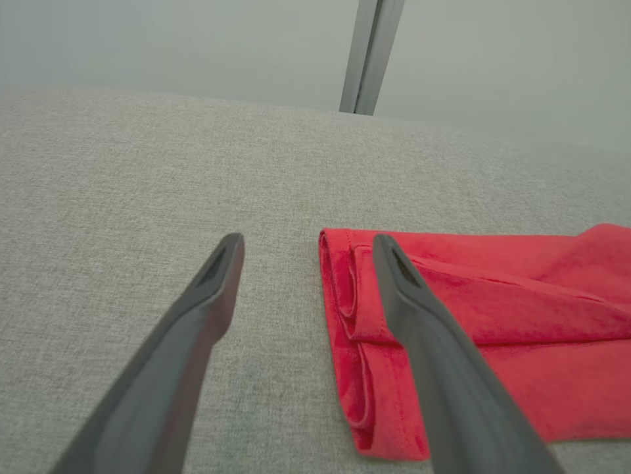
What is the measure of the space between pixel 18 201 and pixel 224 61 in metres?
0.49

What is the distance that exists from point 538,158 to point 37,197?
44.8cm

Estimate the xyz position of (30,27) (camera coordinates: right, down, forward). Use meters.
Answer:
(-0.511, -0.375, 0.507)

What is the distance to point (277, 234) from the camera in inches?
8.08

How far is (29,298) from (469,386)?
196 millimetres

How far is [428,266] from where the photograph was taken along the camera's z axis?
167 millimetres

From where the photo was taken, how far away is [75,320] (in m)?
0.15

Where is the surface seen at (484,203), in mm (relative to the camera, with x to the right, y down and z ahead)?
(135, -27, 259)

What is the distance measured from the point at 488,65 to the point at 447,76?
7.8 cm

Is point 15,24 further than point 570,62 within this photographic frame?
No

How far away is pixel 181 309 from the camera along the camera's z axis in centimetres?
7.2

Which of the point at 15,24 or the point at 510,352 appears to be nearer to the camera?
the point at 510,352

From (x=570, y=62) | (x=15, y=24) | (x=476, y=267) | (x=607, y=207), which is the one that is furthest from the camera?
(x=570, y=62)

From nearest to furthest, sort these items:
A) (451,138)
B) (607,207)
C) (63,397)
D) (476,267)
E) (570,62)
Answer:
(63,397)
(476,267)
(607,207)
(451,138)
(570,62)

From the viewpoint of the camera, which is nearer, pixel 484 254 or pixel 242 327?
pixel 242 327

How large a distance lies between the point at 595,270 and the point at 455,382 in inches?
7.41

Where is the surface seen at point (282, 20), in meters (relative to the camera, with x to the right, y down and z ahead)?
(-0.057, -0.382, 0.541)

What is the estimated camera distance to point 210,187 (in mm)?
228

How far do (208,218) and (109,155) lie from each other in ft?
0.37

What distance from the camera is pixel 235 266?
0.09 m

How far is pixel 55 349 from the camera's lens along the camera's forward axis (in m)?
0.14

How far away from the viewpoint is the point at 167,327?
0.07 m

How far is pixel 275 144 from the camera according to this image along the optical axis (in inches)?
11.23
